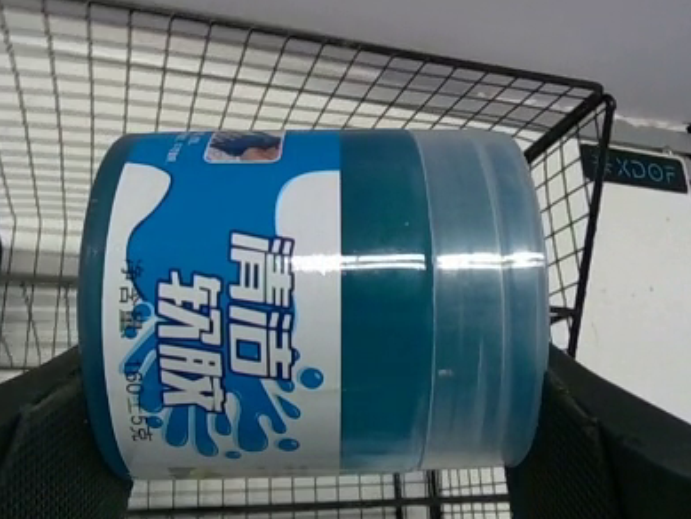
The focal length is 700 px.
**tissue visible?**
No

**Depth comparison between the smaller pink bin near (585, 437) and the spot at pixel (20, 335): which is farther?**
I don't see any smaller pink bin in this image.

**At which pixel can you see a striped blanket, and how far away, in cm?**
I can't see the striped blanket here.

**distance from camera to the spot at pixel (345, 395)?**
About 10 cm from the camera.

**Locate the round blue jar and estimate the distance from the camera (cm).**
(318, 304), 10 cm

